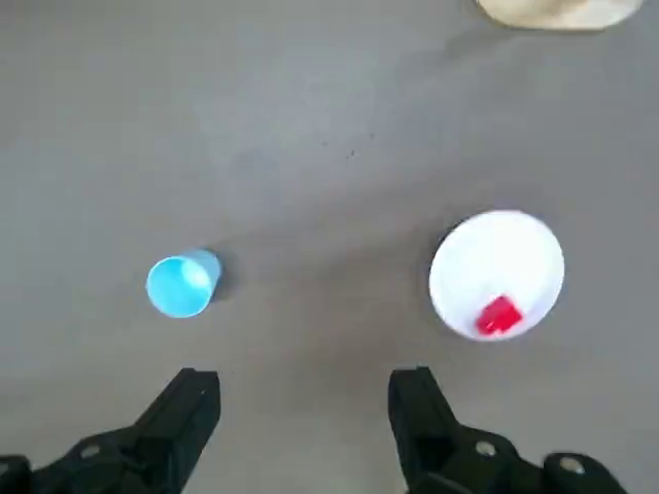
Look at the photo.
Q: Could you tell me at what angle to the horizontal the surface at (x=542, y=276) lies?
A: around 5°
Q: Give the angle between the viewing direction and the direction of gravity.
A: around 13°
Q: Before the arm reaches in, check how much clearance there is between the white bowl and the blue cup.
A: around 0.278 m
